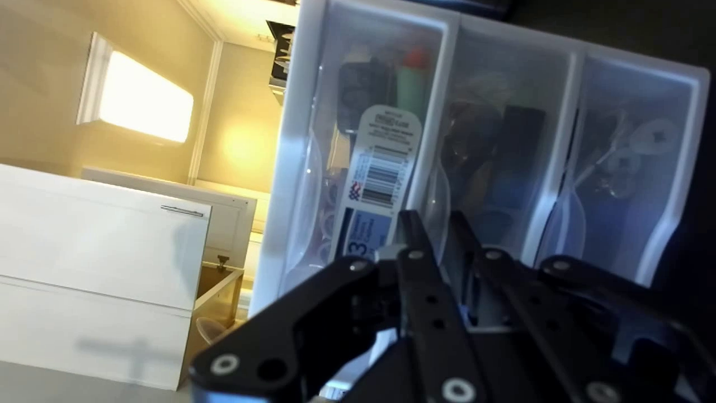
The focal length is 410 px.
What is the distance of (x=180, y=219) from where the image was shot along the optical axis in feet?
5.130

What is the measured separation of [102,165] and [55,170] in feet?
1.289

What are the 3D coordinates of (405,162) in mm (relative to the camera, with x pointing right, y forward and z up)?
(18, 166, 16)

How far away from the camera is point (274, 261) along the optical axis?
16.8 centimetres

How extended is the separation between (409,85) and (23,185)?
6.102 feet

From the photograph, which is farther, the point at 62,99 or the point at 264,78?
the point at 264,78

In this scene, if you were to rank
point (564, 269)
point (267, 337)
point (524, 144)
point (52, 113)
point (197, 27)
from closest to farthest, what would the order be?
point (267, 337) → point (564, 269) → point (524, 144) → point (52, 113) → point (197, 27)

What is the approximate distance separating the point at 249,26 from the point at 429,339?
3.842m

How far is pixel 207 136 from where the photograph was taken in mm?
3815

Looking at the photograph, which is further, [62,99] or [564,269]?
[62,99]

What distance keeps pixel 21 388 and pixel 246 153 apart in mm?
2635

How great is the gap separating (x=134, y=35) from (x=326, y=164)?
3168 millimetres

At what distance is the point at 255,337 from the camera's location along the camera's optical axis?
0.299 ft

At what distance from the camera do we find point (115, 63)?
2.522 metres

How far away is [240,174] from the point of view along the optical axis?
3.835 meters

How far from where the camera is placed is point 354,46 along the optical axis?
16.3 cm

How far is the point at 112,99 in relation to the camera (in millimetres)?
2552

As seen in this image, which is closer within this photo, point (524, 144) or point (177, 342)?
point (524, 144)

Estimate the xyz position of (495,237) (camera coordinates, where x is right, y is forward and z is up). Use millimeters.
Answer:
(58, 175, -15)

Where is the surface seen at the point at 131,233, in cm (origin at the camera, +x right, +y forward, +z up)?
(-87.1, 155.9, -11.9)

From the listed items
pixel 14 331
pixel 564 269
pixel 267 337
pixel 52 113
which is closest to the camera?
pixel 267 337

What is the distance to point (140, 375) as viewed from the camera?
1.586 m

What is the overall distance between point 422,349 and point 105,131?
302.1cm
